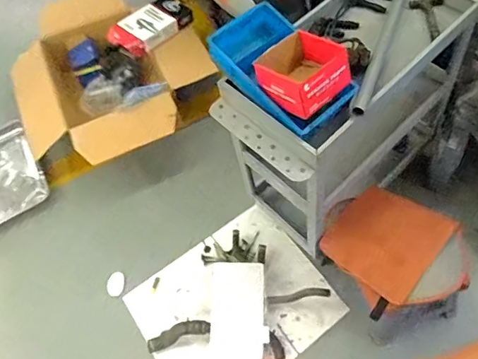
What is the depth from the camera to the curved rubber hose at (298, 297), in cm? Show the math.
Edges: (265, 301), (330, 291)
Actual size parallel to the image plane ≈ 21.8 cm
Size in pixels = √((330 − 265)² + (301 − 291)²) = 66 px
Focal length ≈ 450 px
Depth = focal length × actual size / size in pixels = 450 × 21.8 / 66 = 148.6 cm
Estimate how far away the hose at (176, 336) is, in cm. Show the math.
Edges: (146, 345), (210, 323)
Actual size parallel to the image plane ≈ 21.8 cm
Size in pixels = √((210 − 146)² + (345 − 323)²) = 68 px
Depth = focal length × actual size / size in pixels = 450 × 21.8 / 68 = 144.3 cm
